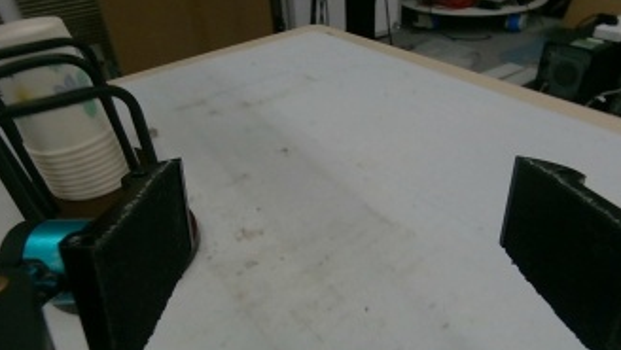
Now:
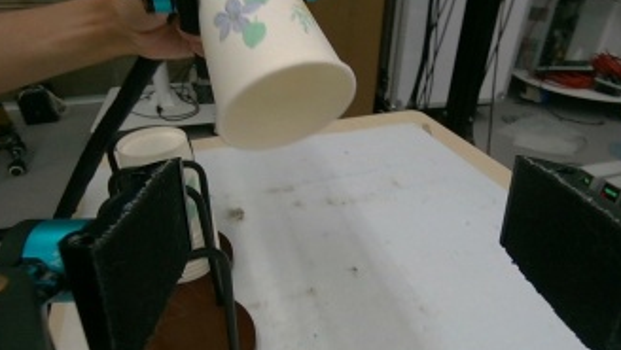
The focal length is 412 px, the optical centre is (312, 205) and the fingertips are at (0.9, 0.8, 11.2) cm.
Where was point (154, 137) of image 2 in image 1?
[19, 22]
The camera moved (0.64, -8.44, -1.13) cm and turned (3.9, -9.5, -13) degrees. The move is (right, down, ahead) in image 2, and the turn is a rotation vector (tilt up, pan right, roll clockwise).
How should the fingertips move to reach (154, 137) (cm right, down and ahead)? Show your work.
Same point in image 1: (19, 22)
Lens distortion: small
Without the rotation = (19, 22) rotated by (-3.9, 9.5, 13) degrees = (156, 22)
Parallax in y = 22 - 137 = -115 px
Pixels from centre = 22 - 205 = -183 px
Depth = (focal length * move down - pixels from centre * move ahead) / parallax = (412 * (-8.44) - (-183) * (-1.13)) / (-115) = (-3477.28 - 206.79) / (-115) = -3684.07 / (-115) = 32.0 cm
Right of the camera = (x - centre x) * depth / focal length = (154 - 312) * 32.0 / 412 = -12.3 cm
Down from the camera = (y - centre y) * depth / focal length = (137 - 205) * 32.0 / 412 = -5.3 cm
From the fingertips = (right, down, depth) - fingertips = (-12.3, -5.3, 32.0) - (0.9, 0.8, 11.2) = (-13.2, -6.1, 20.8) cm
Between the fingers? no
